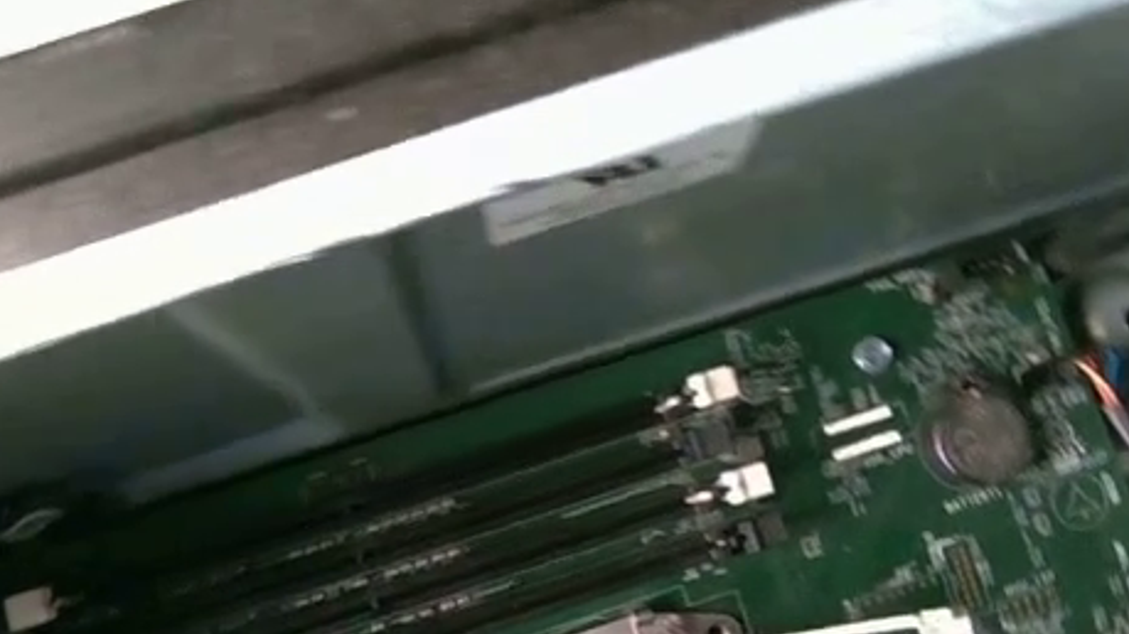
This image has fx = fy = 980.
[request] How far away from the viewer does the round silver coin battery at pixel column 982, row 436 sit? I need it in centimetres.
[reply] 20.5
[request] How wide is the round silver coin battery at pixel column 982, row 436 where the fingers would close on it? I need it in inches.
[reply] 0.9
